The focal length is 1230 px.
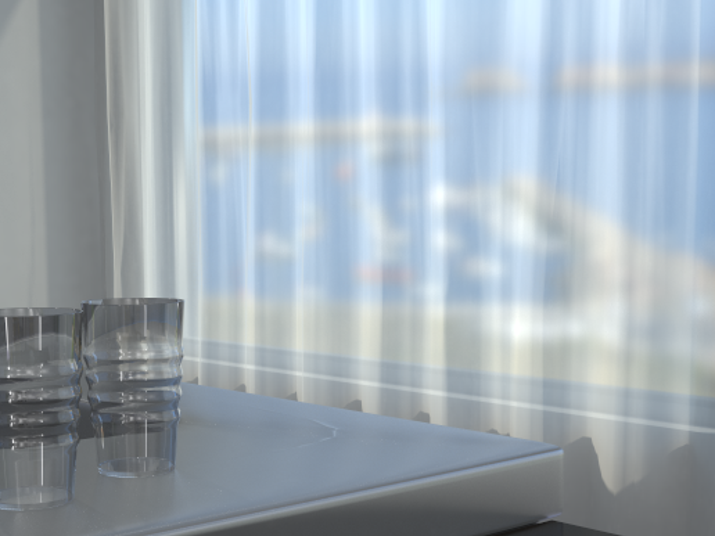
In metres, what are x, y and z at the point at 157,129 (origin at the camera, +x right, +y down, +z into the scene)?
(-0.81, -0.56, 5.01)

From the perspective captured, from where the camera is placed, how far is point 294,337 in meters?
4.52

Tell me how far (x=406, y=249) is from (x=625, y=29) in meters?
1.05

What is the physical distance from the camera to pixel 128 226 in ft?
17.1

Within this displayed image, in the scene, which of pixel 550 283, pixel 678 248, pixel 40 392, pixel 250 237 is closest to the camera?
pixel 40 392

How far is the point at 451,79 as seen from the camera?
3838mm

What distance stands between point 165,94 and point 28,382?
14.3 ft

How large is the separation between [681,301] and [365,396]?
4.11ft

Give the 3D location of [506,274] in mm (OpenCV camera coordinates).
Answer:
(449, 23, 3758)

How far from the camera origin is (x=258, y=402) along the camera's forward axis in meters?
1.17

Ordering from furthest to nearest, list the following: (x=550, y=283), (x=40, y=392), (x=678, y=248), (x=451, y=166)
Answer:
(x=451, y=166) > (x=550, y=283) > (x=678, y=248) > (x=40, y=392)

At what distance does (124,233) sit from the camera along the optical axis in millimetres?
5228

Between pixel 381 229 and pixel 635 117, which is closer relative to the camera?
pixel 635 117

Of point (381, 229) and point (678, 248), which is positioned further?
point (381, 229)

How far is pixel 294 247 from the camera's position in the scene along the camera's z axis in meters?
4.50

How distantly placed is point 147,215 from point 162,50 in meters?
0.68

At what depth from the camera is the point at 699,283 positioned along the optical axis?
3.31 meters

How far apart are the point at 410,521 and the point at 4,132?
471cm

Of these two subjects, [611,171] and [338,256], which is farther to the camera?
[338,256]

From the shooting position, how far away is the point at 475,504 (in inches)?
34.5

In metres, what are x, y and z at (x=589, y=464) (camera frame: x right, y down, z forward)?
(0.67, 0.57, 3.58)

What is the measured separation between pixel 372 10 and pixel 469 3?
1.35 feet

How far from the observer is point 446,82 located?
12.6ft
